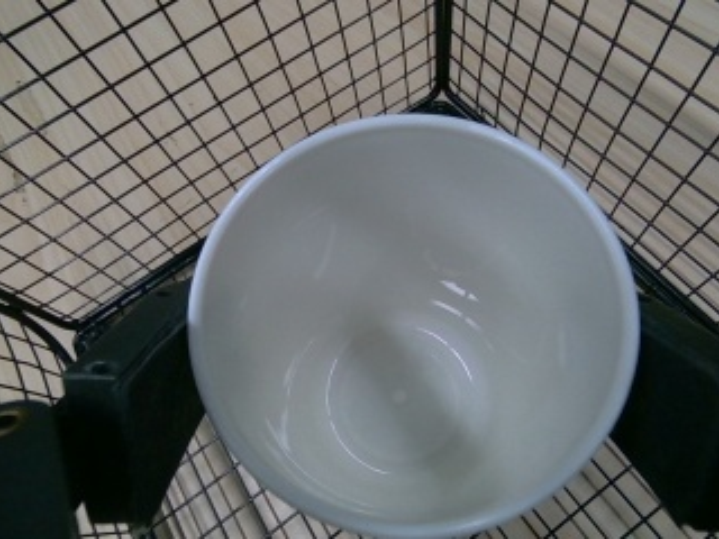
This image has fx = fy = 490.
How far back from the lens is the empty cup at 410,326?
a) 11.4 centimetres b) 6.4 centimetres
a)
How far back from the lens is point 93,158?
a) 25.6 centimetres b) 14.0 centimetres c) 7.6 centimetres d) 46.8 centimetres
a)
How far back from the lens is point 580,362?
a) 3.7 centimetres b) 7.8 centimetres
b)
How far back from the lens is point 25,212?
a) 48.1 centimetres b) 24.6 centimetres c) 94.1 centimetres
b)
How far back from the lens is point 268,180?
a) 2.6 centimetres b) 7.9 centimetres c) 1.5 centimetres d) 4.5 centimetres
b)
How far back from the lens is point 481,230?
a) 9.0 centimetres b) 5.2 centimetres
a)
